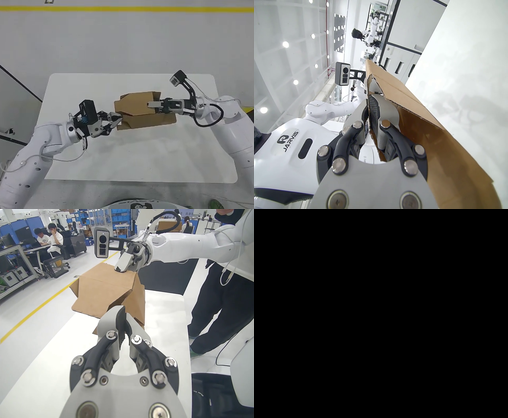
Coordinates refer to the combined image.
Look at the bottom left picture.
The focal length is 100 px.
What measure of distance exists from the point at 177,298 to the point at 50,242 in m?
3.67

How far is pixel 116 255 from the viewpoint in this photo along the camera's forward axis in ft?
11.57

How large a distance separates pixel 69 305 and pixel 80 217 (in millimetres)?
5349

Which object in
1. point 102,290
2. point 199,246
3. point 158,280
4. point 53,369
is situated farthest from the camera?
point 158,280

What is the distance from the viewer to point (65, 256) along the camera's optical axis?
289.2cm

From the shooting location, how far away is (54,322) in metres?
1.40

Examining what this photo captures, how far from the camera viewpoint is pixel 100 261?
10.386ft

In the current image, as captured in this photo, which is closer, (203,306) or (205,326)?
(203,306)

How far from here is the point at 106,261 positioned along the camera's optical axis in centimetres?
313.6

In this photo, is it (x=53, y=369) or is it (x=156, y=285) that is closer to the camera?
(x=53, y=369)

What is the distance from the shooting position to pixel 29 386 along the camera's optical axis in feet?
1.02

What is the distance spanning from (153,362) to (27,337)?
1820mm

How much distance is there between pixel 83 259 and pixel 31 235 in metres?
1.61

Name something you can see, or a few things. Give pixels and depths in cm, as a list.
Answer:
- carton (105, 294): 12.8 cm

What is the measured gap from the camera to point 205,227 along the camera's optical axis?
3.99 m

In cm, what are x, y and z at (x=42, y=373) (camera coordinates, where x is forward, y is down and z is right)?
(34.1, 22.8, -31.3)

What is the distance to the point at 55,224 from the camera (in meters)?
2.25

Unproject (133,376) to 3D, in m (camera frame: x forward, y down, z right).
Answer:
(0.061, 0.040, 0.006)
